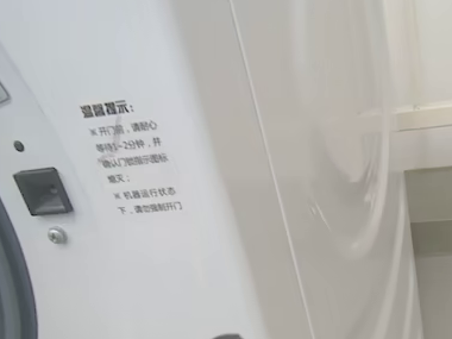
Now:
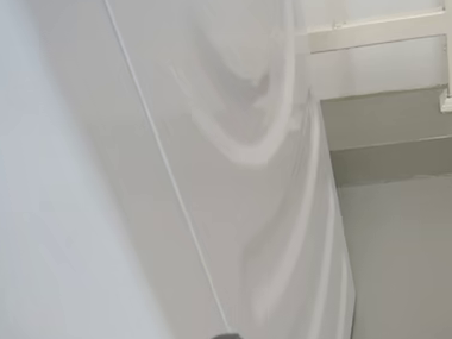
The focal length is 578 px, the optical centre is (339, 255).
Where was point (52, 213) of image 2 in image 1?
[209, 316]
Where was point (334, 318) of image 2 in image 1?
out of view
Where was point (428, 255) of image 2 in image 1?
out of view
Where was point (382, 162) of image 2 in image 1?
out of view
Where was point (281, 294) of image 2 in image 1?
out of view
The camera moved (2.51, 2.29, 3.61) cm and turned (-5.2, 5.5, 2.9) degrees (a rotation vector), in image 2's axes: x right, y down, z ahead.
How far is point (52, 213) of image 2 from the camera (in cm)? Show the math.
Match in image 1: (209, 316)
Lens distortion: small
Corrected for the turn = (209, 316) rotated by (5.2, -5.5, -2.9) degrees = (152, 272)
Parallax in x = 152 − 52 = 100 px
Pixels from centre = 152 − 339 = -187 px
Depth = (focal length × move right − pixels from centre × move ahead) / parallax = (578 × 2.51 − (-187) × 3.61) / 100 = (1450.78 − (-675.07)) / 100 = 2125.85 / 100 = 21.3 cm
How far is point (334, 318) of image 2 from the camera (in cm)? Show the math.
Match in image 1: out of view, so can't triangulate
Estimated depth ≈ 58.9 cm
